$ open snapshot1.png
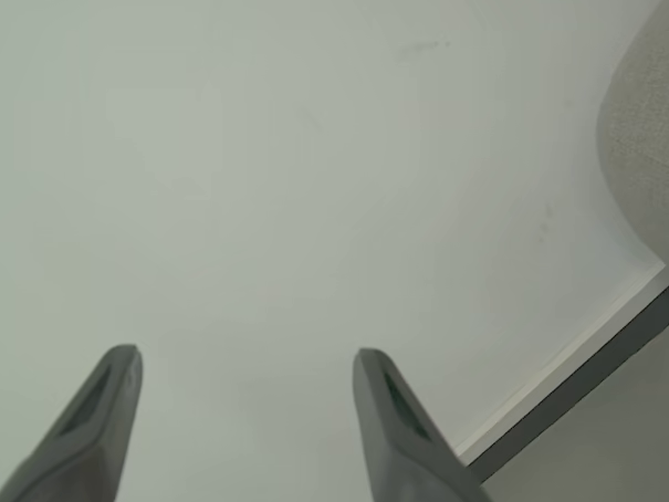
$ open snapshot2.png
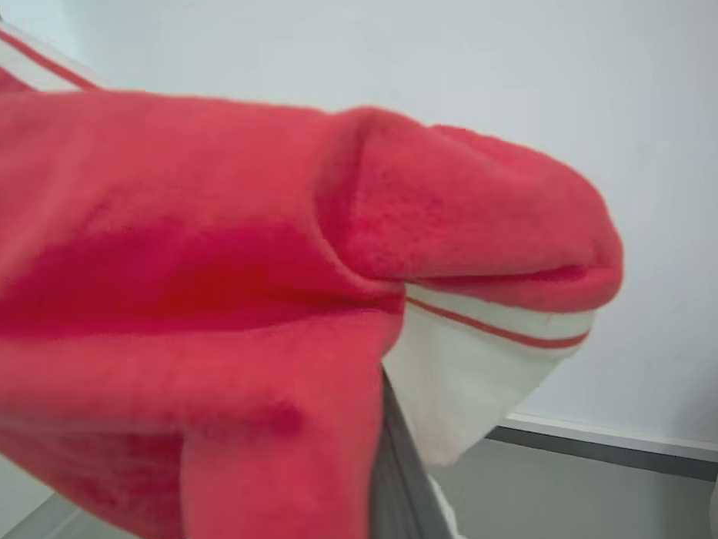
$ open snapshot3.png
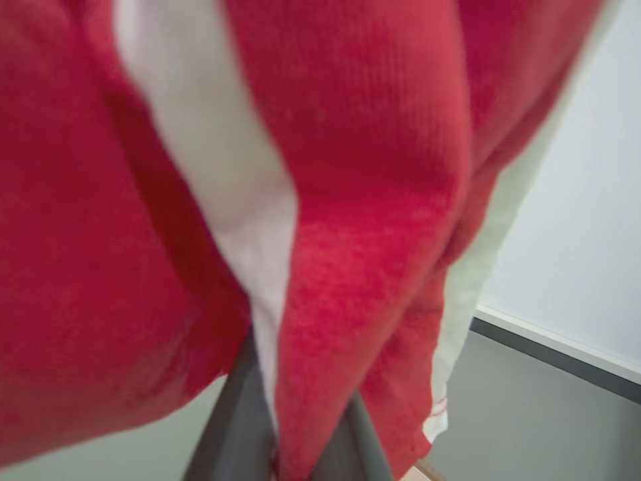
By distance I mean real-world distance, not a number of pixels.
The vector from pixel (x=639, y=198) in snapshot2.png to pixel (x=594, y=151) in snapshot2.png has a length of 7.6 cm.
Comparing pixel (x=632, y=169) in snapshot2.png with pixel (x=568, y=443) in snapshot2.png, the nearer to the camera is pixel (x=632, y=169) in snapshot2.png.
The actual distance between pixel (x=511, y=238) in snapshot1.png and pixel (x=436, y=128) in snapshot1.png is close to 15.2 cm.
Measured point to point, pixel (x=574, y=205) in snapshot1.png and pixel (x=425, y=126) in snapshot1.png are 18.6 cm apart.
